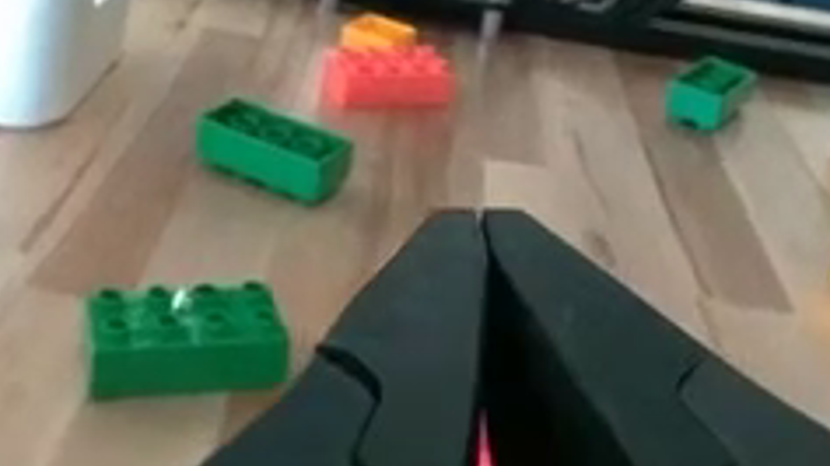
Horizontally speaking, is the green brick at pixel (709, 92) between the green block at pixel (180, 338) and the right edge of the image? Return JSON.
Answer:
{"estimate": "yes"}
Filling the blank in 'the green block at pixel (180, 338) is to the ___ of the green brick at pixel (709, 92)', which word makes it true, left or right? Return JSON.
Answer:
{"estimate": "left"}
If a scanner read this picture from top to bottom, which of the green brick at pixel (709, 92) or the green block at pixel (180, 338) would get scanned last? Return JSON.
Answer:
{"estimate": "the green block"}
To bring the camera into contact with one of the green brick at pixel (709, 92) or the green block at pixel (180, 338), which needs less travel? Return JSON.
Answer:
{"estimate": "the green block"}
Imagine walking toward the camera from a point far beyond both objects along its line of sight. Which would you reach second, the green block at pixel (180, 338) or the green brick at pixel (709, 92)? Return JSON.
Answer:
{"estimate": "the green block"}
